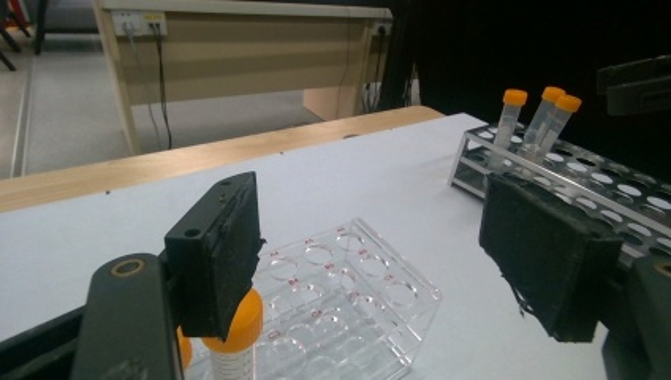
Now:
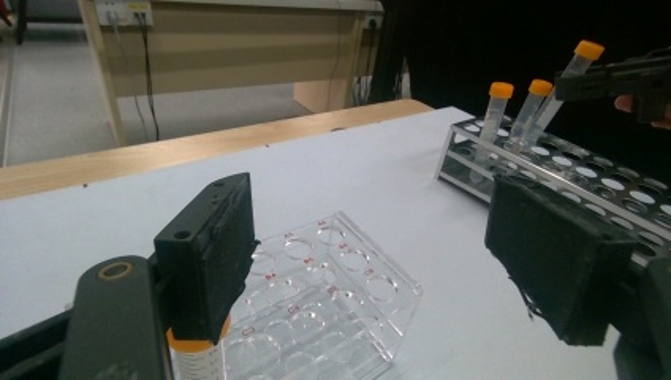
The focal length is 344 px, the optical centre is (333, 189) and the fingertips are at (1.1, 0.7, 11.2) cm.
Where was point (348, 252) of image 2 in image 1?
[367, 258]
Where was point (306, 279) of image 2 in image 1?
[322, 284]
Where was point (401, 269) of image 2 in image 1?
[419, 275]
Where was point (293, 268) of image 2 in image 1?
[314, 273]
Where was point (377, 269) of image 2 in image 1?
[396, 275]
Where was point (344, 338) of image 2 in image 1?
[363, 342]
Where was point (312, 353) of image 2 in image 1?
[333, 357]
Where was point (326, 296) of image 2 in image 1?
[345, 301]
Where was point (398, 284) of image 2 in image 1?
[417, 289]
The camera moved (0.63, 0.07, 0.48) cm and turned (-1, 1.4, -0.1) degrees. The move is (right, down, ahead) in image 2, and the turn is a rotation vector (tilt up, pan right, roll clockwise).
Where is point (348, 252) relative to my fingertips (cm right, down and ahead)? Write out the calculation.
Same point in image 1: (367, 258)
Lens distortion: small
With the camera's turn undone = (367, 258) rotated by (1, -1.4, 0.1) degrees = (358, 252)
Parallax in x = 358 − 348 = 10 px
Pixels from centre = 358 − 333 = 25 px
Depth = (focal length × move right − pixels from centre × move ahead) ÷ parallax = (344 × 0.63 − 25 × 0.48) ÷ 10 = (216.72 − 12) ÷ 10 = 204.72 ÷ 10 = 20.5 cm
Right of the camera = (x − centre x) × depth ÷ focal length = (348 − 333) × 20.5 ÷ 344 = 0.9 cm
Down from the camera = (y − centre y) × depth ÷ focal length = (252 − 189) × 20.5 ÷ 344 = 3.8 cm
From the fingertips = (right, down, depth) − fingertips = (0.9, 3.8, 20.5) − (1.1, 0.7, 11.2) = (-0.2, 3.1, 9.3) cm
Would closing now pinch that exact spot? no
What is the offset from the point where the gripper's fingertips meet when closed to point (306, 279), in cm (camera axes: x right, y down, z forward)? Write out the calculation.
Same point in image 1: (322, 284)
Lens distortion: small, but the parallax is too slight for a reliable depth
Depth by eye ≈ 18.4 cm
Right of the camera = (x − centre x) × depth ÷ focal length = (306 − 333) × 18.4 ÷ 344 = -1.4 cm
Down from the camera = (y − centre y) × depth ÷ focal length = (279 − 189) × 18.4 ÷ 344 = 4.8 cm
From the fingertips = (right, down, depth) − fingertips = (-1.4, 4.8, 18.4) − (1.1, 0.7, 11.2) = (-2.5, 4.1, 7.2) cm
Would closing now pinch that exact spot? no
